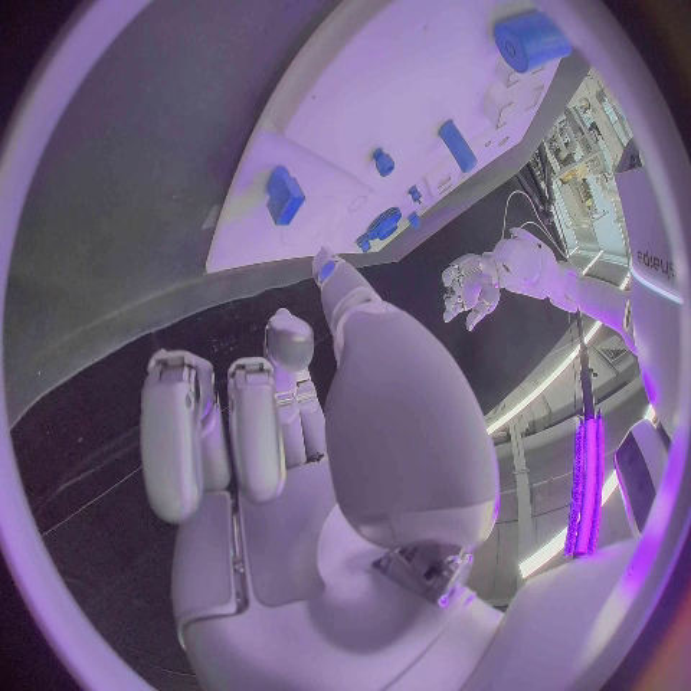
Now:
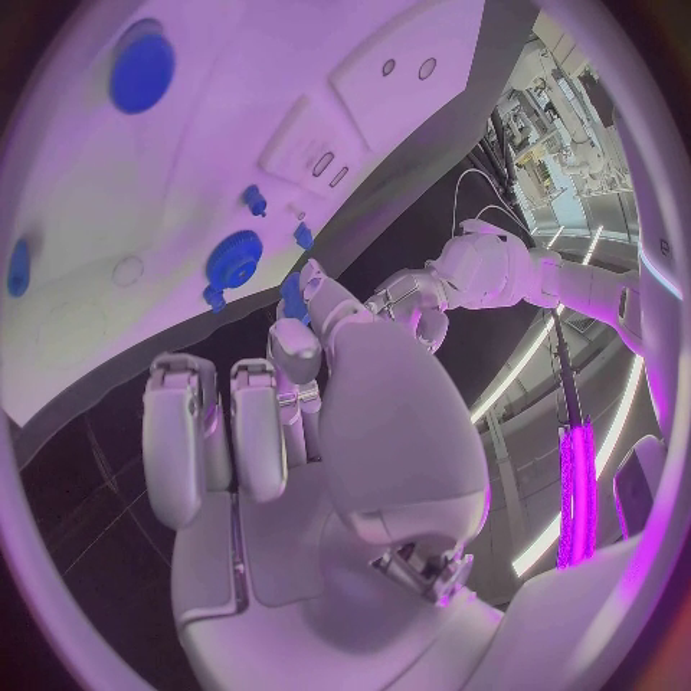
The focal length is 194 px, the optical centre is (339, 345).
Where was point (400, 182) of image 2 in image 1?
[467, 193]
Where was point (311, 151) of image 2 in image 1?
[444, 175]
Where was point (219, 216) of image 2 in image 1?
[397, 193]
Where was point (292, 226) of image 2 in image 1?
[409, 207]
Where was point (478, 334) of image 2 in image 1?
[512, 336]
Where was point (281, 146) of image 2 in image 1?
[437, 171]
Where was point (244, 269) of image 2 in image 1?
[390, 229]
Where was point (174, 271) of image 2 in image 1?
[364, 214]
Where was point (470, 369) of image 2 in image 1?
[501, 367]
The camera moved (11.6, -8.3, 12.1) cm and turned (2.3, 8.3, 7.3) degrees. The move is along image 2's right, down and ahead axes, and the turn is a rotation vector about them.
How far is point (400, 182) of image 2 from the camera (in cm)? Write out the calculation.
Same point in image 1: (467, 193)
Lens distortion: too large to triangulate
Depth: about 32.4 cm
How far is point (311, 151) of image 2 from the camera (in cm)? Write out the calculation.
Same point in image 1: (444, 175)
Lens distortion: too large to triangulate
Depth: about 12.3 cm
